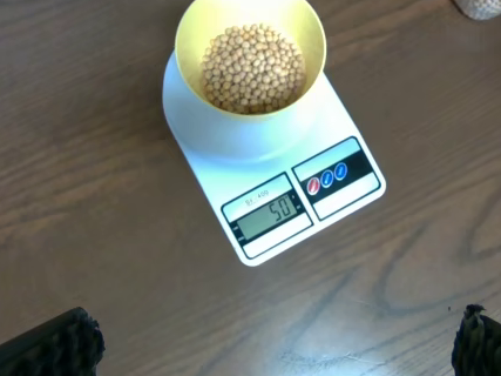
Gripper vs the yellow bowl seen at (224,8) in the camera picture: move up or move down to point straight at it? Up.
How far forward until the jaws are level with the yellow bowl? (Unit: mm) ~292 mm.
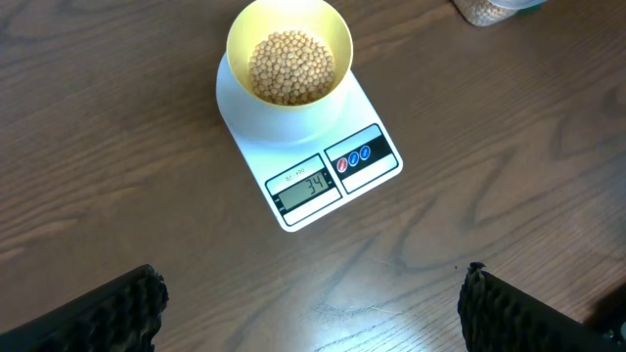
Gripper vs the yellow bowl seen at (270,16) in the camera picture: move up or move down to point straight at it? Up.
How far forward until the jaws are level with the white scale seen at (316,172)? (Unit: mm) ~240 mm.
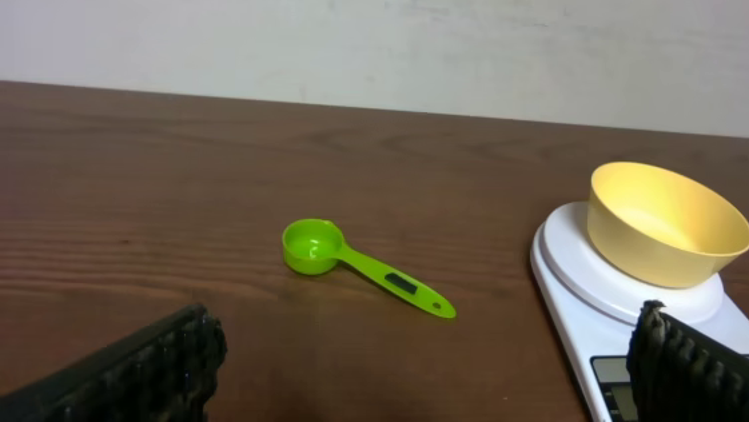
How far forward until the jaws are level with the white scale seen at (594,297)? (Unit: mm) ~167 mm.
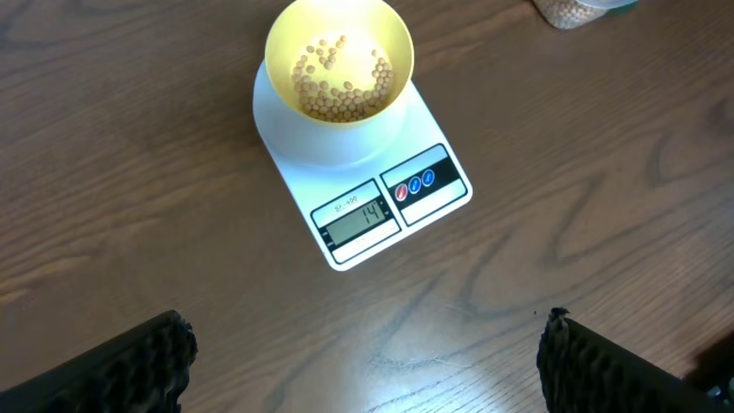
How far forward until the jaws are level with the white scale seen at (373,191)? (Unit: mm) ~245 mm.
